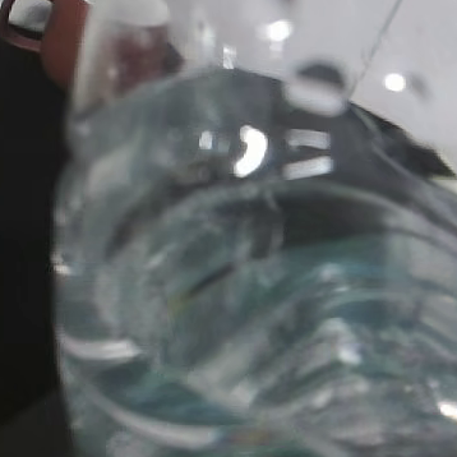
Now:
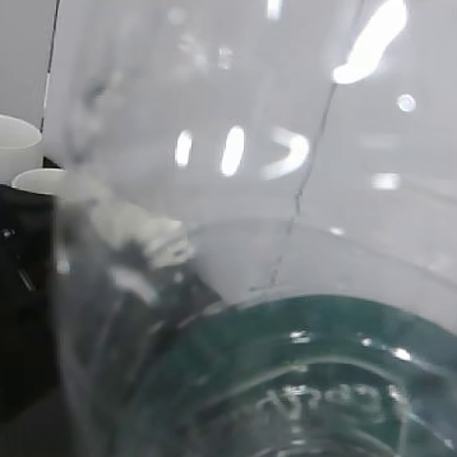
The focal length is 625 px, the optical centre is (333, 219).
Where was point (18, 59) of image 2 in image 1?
out of view
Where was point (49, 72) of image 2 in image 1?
out of view
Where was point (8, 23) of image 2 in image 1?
out of view
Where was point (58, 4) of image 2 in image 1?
out of view
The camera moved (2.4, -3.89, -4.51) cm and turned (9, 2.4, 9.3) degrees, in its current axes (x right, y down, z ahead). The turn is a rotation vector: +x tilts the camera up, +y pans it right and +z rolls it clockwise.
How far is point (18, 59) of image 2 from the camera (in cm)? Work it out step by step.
In image 1: out of view, so can't triangulate
Estimated depth ~ 61.1 cm
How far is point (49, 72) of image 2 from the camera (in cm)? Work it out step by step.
In image 1: out of view, so can't triangulate
Estimated depth ~ 62.9 cm
